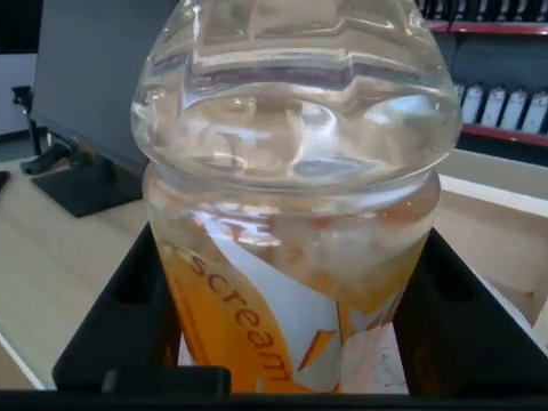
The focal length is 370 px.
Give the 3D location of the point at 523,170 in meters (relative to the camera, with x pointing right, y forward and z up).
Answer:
(0.305, 0.470, 0.043)

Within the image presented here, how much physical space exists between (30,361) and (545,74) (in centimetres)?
214.8

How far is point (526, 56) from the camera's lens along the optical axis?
1749 mm

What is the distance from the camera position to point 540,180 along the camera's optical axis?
444 mm

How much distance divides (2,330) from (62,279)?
0.095 metres

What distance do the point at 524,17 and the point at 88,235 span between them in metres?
1.879

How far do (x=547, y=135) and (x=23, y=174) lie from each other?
6.282 ft

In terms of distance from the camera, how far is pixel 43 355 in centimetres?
36.8

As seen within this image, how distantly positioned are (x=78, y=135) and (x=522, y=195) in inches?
27.60

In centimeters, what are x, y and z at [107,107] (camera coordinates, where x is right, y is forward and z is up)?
(-27.8, 60.9, 16.4)

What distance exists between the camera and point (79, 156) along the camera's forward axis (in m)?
0.845

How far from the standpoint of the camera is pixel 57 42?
0.774 metres

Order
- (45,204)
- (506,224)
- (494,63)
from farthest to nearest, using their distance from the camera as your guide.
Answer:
(494,63), (45,204), (506,224)

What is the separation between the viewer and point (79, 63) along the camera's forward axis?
0.695 metres

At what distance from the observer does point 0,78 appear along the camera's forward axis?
3.481 feet

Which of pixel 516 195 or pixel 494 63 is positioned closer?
pixel 516 195

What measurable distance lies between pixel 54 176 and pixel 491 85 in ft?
6.390

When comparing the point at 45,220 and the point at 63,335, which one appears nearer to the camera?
the point at 63,335

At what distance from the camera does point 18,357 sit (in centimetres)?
36.3

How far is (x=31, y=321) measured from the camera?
1.339 feet

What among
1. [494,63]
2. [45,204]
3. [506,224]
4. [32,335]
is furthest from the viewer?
[494,63]

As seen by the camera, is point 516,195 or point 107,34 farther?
point 107,34

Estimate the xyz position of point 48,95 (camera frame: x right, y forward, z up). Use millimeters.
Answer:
(-498, 794, 244)
